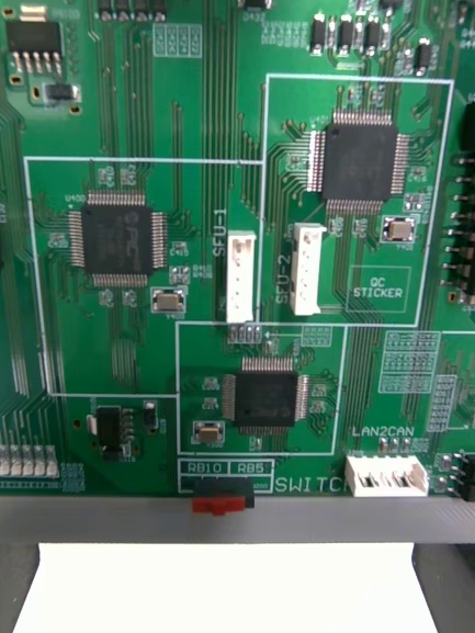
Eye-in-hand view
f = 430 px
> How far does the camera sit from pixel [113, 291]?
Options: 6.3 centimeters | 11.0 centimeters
6.3 centimeters
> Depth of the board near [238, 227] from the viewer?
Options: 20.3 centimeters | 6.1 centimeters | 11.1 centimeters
6.1 centimeters
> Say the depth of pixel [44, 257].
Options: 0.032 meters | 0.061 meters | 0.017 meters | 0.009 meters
0.061 meters
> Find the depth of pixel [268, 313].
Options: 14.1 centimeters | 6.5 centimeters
6.5 centimeters
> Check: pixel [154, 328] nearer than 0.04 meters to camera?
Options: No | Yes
No
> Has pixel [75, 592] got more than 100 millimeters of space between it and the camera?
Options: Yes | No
Yes
